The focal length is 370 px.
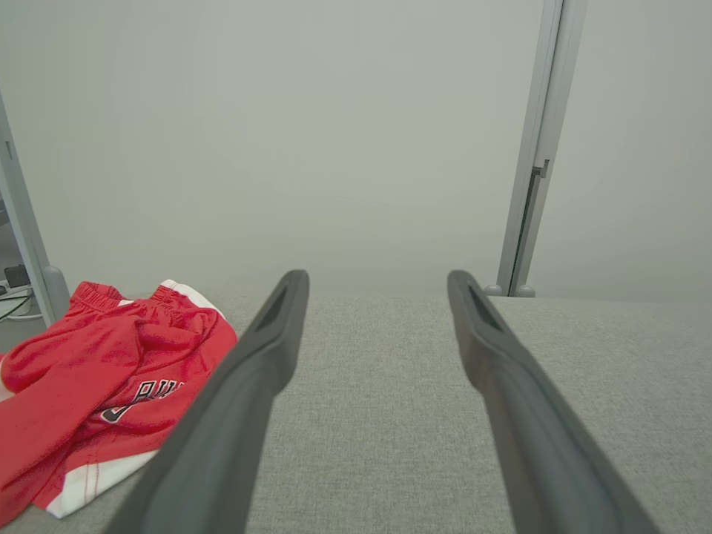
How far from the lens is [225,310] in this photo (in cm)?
44.0

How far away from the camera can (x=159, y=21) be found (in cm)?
61.3

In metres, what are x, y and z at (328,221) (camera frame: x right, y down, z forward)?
(-0.053, -0.090, 0.728)

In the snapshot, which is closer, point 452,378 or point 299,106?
point 452,378

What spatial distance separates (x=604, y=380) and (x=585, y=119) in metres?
0.51

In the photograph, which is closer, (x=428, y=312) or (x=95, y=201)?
(x=428, y=312)

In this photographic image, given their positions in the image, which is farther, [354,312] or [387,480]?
[354,312]

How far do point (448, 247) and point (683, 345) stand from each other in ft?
1.41

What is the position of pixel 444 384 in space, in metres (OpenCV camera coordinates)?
(0.075, 0.099, 0.301)

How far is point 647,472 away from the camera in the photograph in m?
0.22

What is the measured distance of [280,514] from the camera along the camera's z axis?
213 mm

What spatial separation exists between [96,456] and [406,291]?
604 millimetres

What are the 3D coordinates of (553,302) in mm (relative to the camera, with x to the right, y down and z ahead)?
(254, 47, 443)

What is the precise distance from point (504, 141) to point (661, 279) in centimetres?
46.2

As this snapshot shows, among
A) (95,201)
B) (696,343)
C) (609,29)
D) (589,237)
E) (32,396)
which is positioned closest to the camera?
(32,396)

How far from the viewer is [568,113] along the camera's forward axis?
598 mm

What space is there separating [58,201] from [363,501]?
872 millimetres

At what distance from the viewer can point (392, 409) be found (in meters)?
0.28

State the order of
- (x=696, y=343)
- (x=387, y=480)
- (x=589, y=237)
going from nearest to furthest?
(x=387, y=480) → (x=696, y=343) → (x=589, y=237)

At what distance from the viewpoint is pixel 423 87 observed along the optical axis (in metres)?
0.61

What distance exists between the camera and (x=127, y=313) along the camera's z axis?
0.36 metres

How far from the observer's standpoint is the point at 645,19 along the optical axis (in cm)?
52.2

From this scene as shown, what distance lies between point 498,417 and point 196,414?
0.182ft
